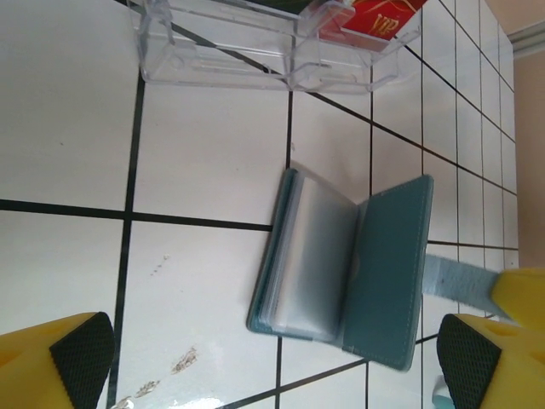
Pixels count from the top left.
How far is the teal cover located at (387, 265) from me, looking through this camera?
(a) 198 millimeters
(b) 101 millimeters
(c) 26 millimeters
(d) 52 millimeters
a
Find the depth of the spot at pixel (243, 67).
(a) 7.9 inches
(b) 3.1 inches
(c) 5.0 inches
a
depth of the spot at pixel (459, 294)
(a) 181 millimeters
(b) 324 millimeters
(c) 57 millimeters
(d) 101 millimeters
a
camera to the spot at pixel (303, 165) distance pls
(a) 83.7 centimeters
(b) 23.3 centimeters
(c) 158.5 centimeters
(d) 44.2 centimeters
b
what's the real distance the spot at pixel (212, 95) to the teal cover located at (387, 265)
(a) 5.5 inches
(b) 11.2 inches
a
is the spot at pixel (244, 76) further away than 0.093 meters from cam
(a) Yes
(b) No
a
